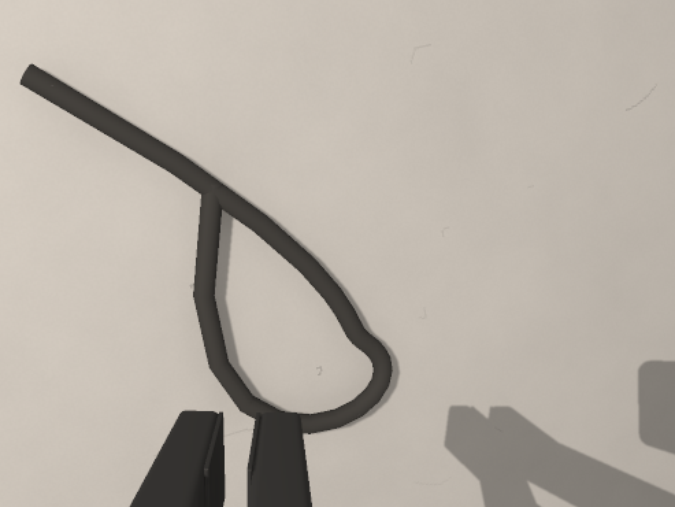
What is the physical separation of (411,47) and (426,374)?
4.20 inches

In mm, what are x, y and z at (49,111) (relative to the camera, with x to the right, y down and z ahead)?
(-79, -39, 178)

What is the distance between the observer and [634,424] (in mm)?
257

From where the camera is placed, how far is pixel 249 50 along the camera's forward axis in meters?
0.191

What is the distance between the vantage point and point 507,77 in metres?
0.216

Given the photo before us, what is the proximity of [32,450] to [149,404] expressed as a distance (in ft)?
0.120

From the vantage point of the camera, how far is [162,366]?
0.199m

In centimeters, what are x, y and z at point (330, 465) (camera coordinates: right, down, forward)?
(-0.2, 7.2, 22.2)

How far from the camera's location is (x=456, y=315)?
22.6 cm

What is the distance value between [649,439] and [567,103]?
0.441ft

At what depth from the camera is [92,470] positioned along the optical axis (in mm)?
198

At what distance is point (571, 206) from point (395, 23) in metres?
0.087

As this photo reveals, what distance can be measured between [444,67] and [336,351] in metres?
0.096

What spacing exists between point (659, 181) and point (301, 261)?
0.437ft

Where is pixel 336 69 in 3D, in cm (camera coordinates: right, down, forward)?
(-0.1, -5.5, 19.9)

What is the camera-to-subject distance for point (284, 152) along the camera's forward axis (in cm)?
19.9

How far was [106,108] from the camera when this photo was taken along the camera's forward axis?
0.178 metres

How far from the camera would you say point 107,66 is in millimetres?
180
